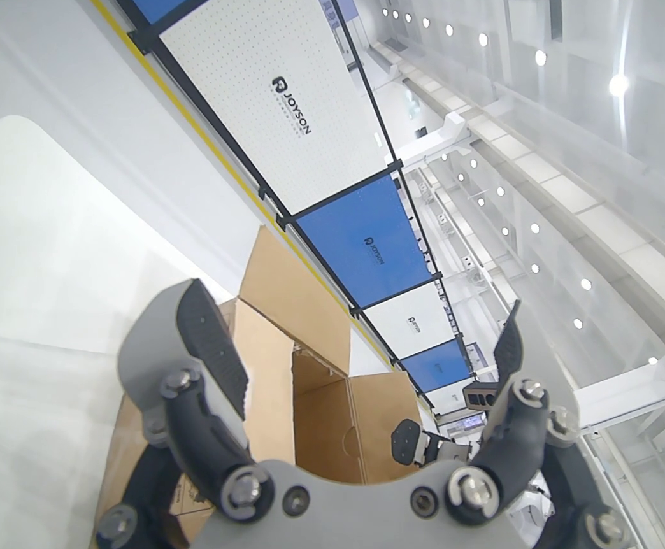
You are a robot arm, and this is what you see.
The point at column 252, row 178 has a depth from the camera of 8 feet.
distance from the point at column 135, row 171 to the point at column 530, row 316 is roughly 6 feet
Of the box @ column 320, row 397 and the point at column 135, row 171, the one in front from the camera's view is the box @ column 320, row 397.
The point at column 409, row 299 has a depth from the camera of 12 feet.
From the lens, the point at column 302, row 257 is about 9 feet away.
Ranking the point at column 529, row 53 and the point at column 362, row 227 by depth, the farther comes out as the point at column 529, row 53.
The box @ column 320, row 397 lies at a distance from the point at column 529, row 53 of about 21 feet.
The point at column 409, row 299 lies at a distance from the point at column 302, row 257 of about 5 feet.
